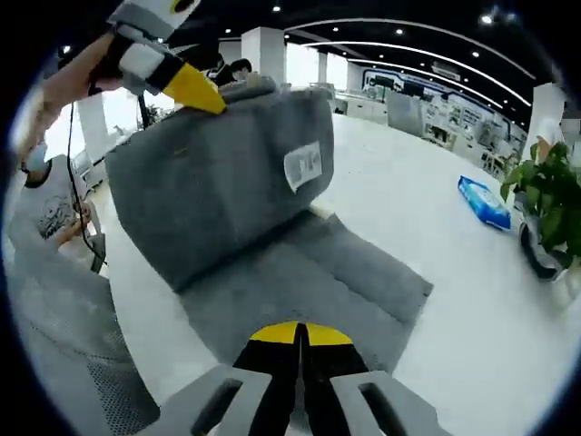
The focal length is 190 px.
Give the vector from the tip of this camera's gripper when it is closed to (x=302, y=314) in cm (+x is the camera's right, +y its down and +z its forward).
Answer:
(-0.7, 1.7, 2.9)

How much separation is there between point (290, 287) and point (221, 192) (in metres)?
0.106

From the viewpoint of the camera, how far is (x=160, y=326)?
13.5cm

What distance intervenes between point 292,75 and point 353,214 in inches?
216.00

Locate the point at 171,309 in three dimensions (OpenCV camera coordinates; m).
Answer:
(-0.128, 0.078, 0.151)

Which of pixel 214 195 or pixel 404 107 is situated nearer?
pixel 214 195

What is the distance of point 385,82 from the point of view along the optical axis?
3770mm

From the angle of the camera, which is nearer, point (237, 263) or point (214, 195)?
point (214, 195)

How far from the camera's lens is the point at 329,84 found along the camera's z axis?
2163mm

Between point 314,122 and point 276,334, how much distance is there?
0.562 ft

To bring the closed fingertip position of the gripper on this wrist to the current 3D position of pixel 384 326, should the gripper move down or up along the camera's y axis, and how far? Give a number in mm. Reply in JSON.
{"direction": "down", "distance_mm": 30}

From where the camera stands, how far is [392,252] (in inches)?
8.34

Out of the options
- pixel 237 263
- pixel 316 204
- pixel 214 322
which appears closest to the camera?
pixel 214 322

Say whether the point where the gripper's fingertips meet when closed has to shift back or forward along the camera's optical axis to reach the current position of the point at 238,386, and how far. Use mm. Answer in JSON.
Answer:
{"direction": "back", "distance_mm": 80}

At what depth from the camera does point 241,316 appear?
15.3cm

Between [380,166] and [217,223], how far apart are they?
0.395 m

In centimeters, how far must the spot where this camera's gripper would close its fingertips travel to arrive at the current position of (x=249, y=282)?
7.9

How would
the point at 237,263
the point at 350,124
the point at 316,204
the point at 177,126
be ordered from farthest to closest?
the point at 350,124
the point at 316,204
the point at 237,263
the point at 177,126

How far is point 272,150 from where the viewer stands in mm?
148

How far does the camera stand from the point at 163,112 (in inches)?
72.33

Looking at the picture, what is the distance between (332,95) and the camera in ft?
7.424

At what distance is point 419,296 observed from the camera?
165 millimetres

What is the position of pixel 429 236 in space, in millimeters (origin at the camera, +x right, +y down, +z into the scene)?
(193, 6, 233)

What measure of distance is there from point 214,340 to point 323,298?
0.106 meters

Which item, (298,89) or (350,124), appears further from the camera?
(350,124)

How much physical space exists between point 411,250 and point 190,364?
27.1cm

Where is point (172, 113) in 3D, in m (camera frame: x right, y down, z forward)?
(-0.089, -0.084, 0.095)
